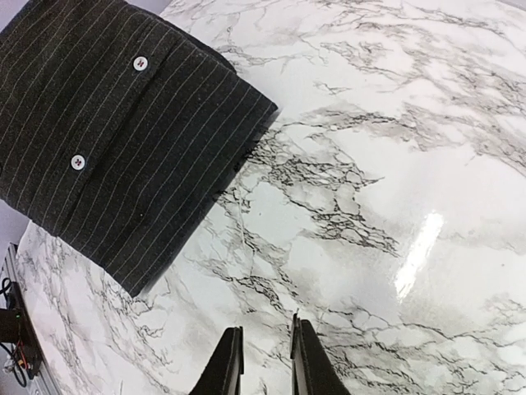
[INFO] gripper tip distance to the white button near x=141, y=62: 203 millimeters.
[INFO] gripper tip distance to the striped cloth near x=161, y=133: 173 millimeters.
